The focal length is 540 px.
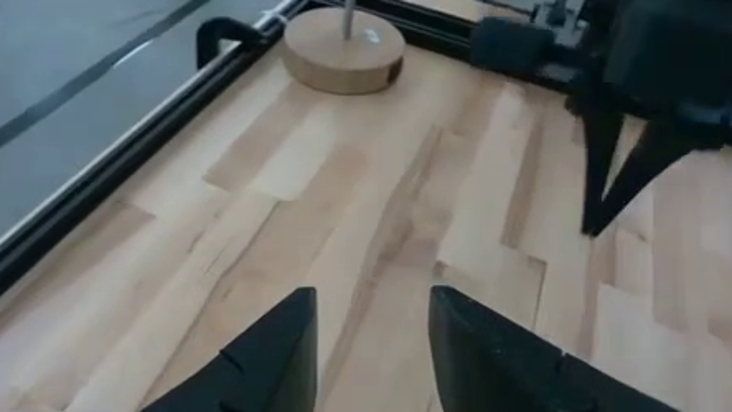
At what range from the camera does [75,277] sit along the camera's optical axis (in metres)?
0.381

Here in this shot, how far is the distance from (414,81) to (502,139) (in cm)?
12.7

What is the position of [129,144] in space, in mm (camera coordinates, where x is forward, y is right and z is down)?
(464, -212, -55)

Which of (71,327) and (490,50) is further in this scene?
(71,327)

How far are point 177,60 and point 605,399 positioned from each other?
2.354 m

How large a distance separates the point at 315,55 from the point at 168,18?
83.30 inches

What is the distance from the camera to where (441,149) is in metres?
0.552

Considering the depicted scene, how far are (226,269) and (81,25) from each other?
2.356 meters

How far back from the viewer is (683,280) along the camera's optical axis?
0.475 metres

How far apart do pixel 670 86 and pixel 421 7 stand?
1.820 ft

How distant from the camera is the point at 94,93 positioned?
77.90 inches

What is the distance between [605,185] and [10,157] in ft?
6.342

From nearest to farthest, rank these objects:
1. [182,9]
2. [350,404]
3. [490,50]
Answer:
[490,50] → [350,404] → [182,9]

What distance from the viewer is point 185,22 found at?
2.393 meters

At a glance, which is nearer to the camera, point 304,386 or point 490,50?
point 304,386

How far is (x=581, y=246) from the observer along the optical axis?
0.485 m

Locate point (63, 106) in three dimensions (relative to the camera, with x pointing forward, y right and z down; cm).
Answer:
(190.5, -112.6, -37.2)

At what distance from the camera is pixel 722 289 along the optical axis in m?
0.474

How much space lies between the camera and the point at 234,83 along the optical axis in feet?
1.900

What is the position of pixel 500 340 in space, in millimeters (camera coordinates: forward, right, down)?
(81, 20, 20)

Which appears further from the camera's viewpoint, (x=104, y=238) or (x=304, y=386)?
(x=104, y=238)

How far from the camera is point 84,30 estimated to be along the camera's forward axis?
7.391 ft

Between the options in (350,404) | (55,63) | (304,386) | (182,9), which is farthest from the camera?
(182,9)
